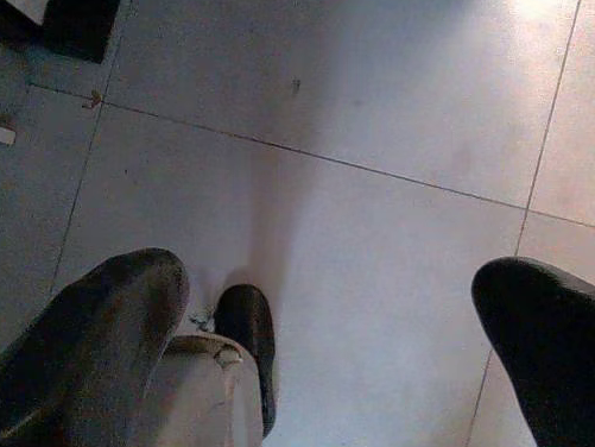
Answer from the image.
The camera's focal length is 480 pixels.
Let me know the depth of the spot at <486, 433>.

60.9 cm

Between the spot at <116, 341> and the spot at <164, 120>, what's closest to the camera?

The spot at <116, 341>

What's the depth of the spot at <486, 16> in this frame?

60.9 cm

Distance from the spot at <556, 74> to the spot at <65, 190>?

64.4 cm

Checking: how far is the spot at <530, 16> from my camera right now?

61.6 cm

is the camera less than 40 cm away from the spot at <556, 74>

No

